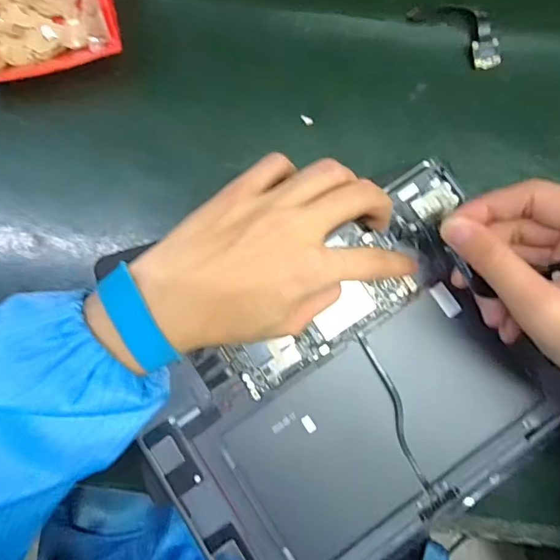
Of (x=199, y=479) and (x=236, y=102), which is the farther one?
(x=236, y=102)

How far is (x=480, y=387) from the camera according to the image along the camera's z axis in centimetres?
31.0

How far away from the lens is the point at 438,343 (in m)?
0.308

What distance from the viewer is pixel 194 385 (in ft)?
0.920

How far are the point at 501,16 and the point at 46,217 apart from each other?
0.365 m

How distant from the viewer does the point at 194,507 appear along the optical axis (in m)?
0.280

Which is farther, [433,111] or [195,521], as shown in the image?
[433,111]

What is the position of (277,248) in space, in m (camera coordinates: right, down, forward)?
(-0.002, -0.017, 0.235)

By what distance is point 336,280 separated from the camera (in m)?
0.243

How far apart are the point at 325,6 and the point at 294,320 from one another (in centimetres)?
23.7

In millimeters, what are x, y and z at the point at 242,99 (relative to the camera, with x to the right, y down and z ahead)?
(-29, -137, 322)

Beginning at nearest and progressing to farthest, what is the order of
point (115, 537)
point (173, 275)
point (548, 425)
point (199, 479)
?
point (173, 275), point (199, 479), point (548, 425), point (115, 537)

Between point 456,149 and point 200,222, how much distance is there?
202mm

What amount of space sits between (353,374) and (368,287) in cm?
5.4

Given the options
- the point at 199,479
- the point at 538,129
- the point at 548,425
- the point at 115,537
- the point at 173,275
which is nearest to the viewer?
the point at 173,275

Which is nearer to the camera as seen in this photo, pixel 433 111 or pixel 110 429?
pixel 110 429

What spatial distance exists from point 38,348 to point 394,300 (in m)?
0.210

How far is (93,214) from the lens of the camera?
0.976 feet

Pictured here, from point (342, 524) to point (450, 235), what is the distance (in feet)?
0.591

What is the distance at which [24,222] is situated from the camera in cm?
29.3

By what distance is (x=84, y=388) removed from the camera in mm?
214

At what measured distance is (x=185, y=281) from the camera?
231mm

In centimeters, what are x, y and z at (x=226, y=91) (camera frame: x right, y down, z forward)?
(-4.1, -14.3, 32.1)
